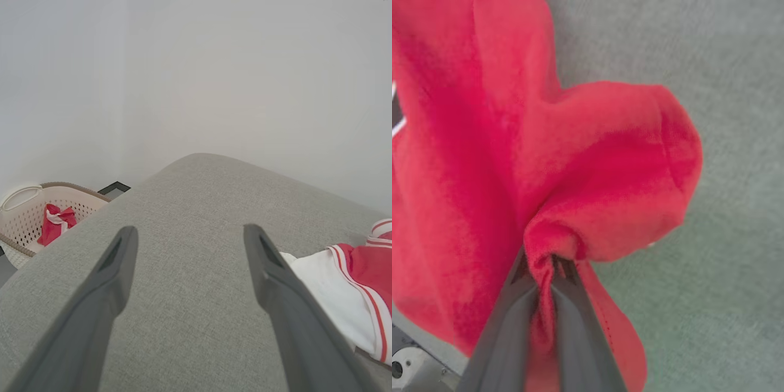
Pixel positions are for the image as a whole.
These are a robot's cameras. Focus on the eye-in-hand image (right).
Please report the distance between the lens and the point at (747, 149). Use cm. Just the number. 12.6
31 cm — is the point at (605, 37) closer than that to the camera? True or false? True
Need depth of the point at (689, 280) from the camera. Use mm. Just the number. 126
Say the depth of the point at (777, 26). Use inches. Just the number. 5.1
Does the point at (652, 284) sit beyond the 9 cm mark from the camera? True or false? True
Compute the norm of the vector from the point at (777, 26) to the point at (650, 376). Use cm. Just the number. 16.5
